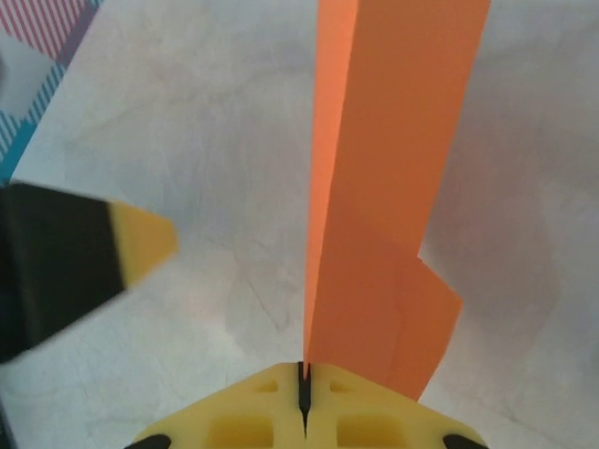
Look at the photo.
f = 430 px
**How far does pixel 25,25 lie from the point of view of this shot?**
Approximately 49.6 centimeters.

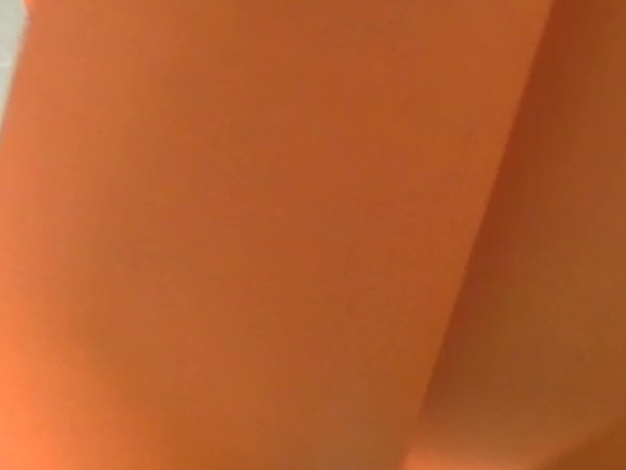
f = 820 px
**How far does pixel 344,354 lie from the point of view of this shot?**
Approximately 8.2 centimeters.

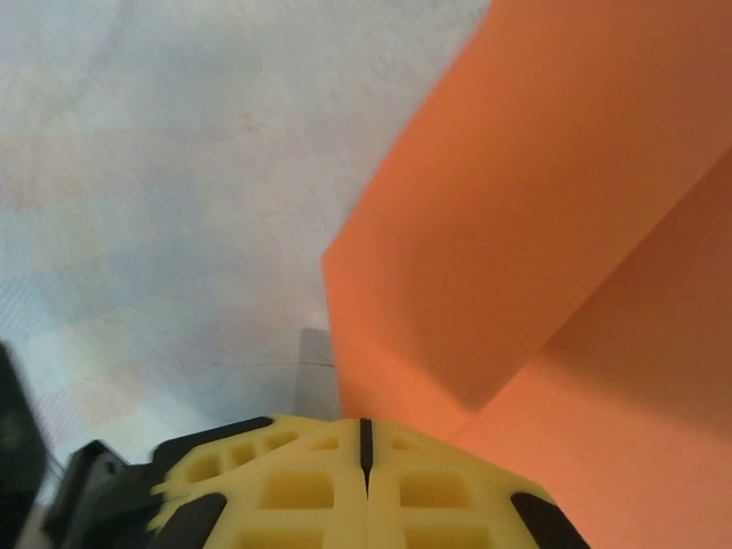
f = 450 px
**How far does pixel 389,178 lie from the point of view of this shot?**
Approximately 11.4 centimeters.

